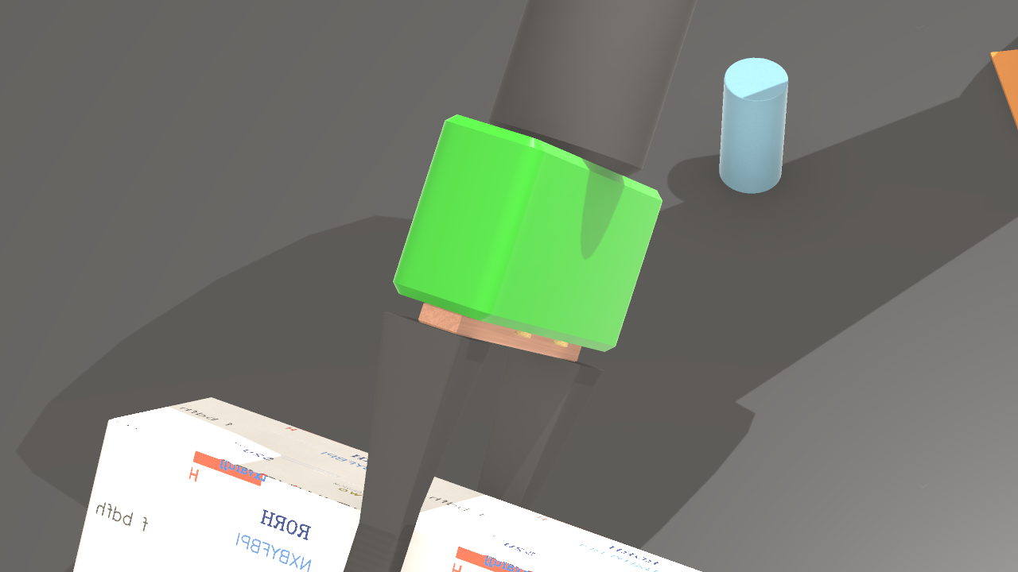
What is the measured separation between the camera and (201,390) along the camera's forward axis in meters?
1.21

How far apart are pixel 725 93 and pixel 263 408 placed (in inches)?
8.95

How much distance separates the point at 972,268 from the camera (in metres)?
1.25

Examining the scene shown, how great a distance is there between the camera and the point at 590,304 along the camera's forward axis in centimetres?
95.9

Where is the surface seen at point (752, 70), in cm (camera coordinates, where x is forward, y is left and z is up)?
(125.5, -9.9, 8.8)

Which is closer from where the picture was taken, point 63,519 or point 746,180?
point 63,519

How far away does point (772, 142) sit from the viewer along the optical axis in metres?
1.26

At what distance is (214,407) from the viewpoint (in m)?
0.99

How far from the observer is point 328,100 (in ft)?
4.34

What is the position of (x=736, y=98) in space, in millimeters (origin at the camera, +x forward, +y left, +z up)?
(1246, -91, 76)

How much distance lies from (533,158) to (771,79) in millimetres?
385

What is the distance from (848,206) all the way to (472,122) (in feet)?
1.36

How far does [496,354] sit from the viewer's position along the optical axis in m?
1.22

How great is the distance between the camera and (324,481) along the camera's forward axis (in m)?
0.94

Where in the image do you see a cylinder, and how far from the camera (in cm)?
[753, 125], 125.2 cm

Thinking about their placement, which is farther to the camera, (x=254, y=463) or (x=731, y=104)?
(x=731, y=104)

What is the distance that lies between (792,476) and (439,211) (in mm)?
329

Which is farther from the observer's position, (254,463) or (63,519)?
(63,519)
